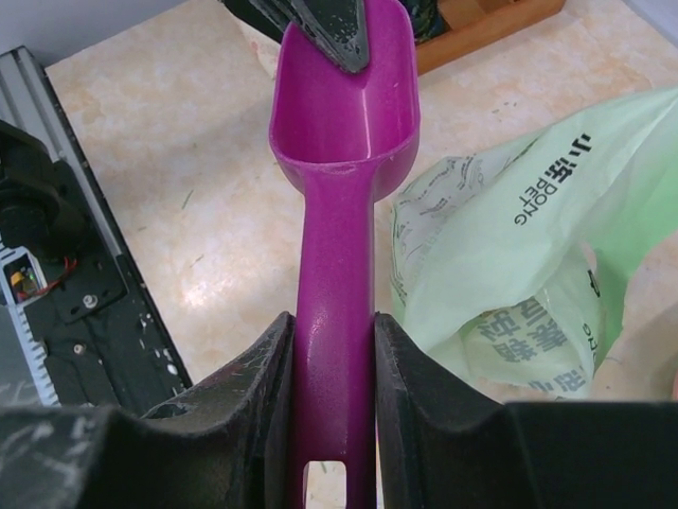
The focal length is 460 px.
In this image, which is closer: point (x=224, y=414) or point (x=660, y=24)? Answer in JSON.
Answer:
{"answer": "point (x=224, y=414)"}
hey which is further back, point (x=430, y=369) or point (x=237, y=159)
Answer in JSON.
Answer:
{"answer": "point (x=237, y=159)"}
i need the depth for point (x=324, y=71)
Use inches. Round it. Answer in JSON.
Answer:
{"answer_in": 8}
